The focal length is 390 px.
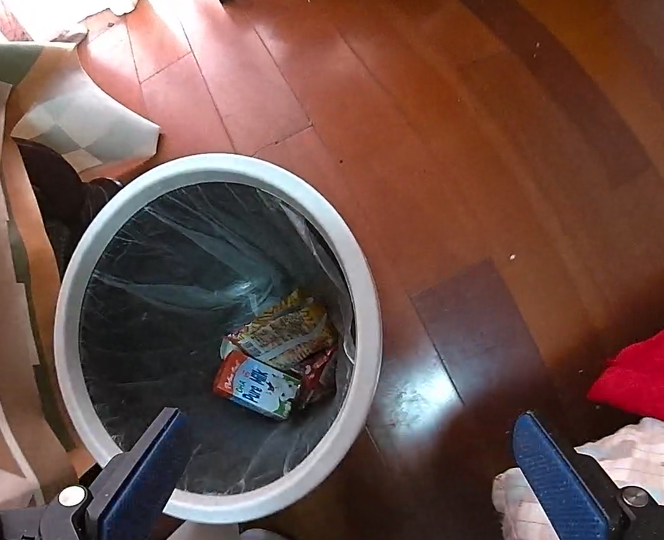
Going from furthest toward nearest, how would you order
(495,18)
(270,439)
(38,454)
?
(495,18) > (270,439) > (38,454)

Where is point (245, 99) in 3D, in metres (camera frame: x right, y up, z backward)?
(-0.144, 0.283, -0.597)

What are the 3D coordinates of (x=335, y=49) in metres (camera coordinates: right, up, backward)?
(0.002, 0.376, -0.595)

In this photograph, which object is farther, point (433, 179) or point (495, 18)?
point (495, 18)

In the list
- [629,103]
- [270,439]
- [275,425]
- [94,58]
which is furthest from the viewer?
[94,58]

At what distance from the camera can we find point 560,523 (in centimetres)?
6.7

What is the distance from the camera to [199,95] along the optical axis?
0.616m

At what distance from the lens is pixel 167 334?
0.381 m

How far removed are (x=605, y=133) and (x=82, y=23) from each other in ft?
4.056

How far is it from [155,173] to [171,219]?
4.9 centimetres

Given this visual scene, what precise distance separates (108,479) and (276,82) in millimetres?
638

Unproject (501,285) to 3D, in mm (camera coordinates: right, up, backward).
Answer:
(220, -17, -479)

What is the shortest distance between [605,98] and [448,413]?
1.934 feet

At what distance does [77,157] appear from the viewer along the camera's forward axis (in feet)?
1.636

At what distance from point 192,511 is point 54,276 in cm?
26.6

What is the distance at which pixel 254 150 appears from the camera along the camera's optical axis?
0.572 metres

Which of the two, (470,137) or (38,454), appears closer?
(38,454)

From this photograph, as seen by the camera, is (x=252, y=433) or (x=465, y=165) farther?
(x=465, y=165)

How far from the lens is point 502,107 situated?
531 mm

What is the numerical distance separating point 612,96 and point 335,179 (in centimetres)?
51.9

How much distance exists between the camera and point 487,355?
0.463m

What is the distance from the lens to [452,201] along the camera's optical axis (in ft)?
1.676

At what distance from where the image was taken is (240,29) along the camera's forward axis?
2.102ft
